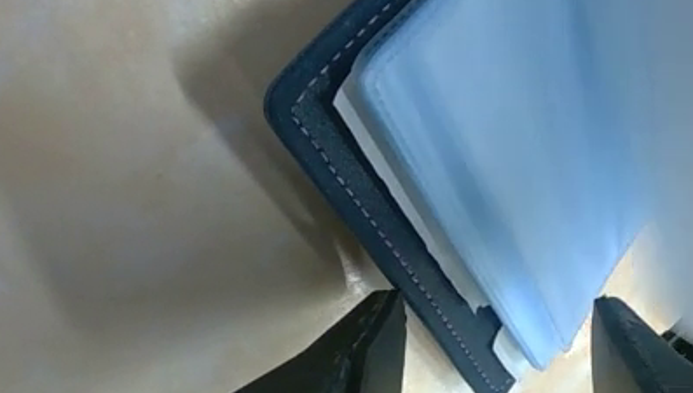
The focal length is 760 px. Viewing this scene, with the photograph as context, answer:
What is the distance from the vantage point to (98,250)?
12.6cm

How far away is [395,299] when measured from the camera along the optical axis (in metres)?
0.140

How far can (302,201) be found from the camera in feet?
0.468

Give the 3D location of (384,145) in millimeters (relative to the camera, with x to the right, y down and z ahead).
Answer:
(7, -8, 126)

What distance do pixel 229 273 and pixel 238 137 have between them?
25 millimetres

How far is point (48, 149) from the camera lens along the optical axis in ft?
0.384

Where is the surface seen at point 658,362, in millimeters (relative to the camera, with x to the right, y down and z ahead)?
(43, 23, 98)

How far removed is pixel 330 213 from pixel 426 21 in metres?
0.043

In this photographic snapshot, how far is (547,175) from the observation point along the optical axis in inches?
6.00

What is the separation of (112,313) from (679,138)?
0.424 ft

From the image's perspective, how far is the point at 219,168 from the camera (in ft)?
0.433

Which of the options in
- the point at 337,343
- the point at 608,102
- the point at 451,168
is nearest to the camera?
the point at 337,343

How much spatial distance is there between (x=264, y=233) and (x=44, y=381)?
41 millimetres

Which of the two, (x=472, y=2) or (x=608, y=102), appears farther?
(x=608, y=102)

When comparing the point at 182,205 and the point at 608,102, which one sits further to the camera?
the point at 608,102

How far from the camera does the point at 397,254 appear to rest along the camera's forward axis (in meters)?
0.139

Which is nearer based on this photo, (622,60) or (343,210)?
(343,210)

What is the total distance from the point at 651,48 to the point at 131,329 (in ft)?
0.388

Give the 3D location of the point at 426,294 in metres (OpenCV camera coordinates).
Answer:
(0.016, 0.019, 0.146)

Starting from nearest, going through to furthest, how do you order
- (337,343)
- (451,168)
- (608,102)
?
(337,343)
(451,168)
(608,102)

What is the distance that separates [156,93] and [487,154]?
5.8 centimetres

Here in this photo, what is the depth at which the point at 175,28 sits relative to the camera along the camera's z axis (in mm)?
121

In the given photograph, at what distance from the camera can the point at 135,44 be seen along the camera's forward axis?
11.9 centimetres
